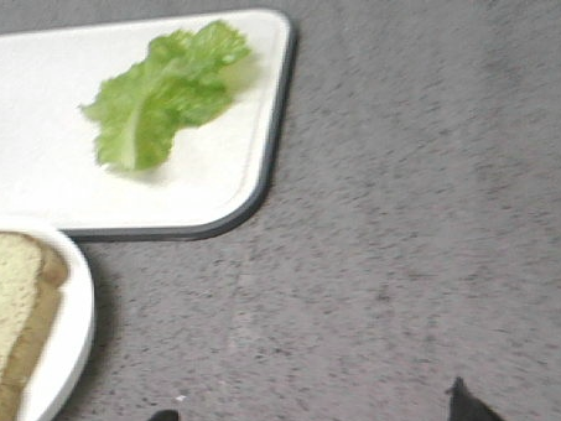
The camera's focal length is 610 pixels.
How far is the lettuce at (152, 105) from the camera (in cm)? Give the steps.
Real span ≈ 13.6 cm
Edges: (96, 153), (238, 32)
Span in the image = √((238 - 96)² + (153 - 32)²) = 187 px
Distance = focal length · real span / span in the image = 610 · 13.6 / 187 = 44.4 cm
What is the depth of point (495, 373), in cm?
29.6
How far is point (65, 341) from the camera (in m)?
0.345
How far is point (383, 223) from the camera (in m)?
0.363
